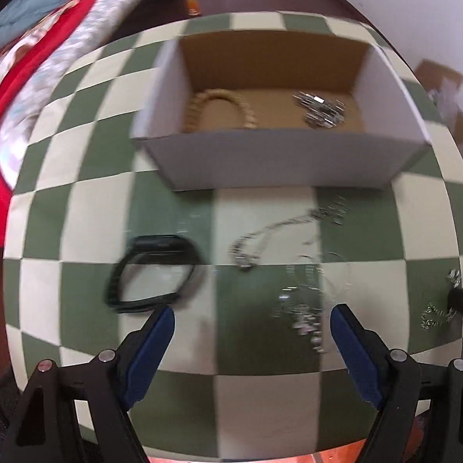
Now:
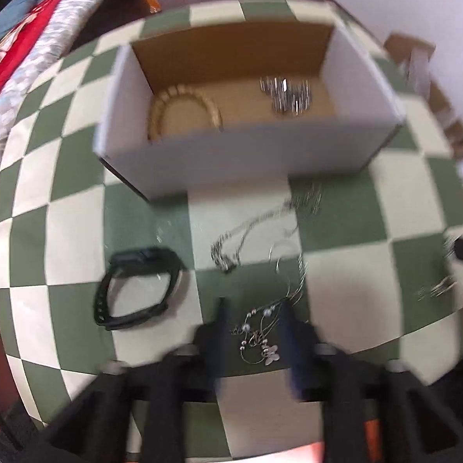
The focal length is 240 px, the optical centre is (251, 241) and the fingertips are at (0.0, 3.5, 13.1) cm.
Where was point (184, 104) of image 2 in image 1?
[221, 104]
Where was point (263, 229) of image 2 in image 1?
[286, 235]
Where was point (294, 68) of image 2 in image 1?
[328, 83]
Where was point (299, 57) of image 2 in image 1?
[334, 73]
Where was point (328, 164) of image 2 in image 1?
[354, 179]
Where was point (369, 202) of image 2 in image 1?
[389, 221]
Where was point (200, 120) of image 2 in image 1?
[236, 121]
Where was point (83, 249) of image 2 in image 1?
[104, 231]
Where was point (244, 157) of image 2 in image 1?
[278, 160]
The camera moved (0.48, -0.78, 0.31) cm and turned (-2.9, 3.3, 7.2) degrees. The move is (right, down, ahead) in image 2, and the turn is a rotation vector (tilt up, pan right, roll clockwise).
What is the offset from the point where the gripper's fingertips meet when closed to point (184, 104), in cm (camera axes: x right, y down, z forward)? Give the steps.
In image 1: (221, 104)
Lens distortion: too large to triangulate
Depth by eye ≈ 18.4 cm
Right of the camera ≈ -6.1 cm
Down from the camera ≈ -12.4 cm
From the fingertips = (right, down, depth) - fingertips = (-6.1, -12.4, 18.4) - (0.0, 3.5, 13.1) = (-6.1, -15.9, 5.3) cm
Between the fingers? no
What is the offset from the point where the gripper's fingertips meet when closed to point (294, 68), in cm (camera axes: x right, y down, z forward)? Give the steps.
In image 1: (328, 83)
Lens distortion: too large to triangulate
Depth by eye ≈ 18.6 cm
Right of the camera ≈ 4.1 cm
Down from the camera ≈ -16.9 cm
From the fingertips = (right, down, depth) - fingertips = (4.1, -16.9, 18.6) - (0.0, 3.5, 13.1) = (4.1, -20.4, 5.5) cm
Between the fingers? no
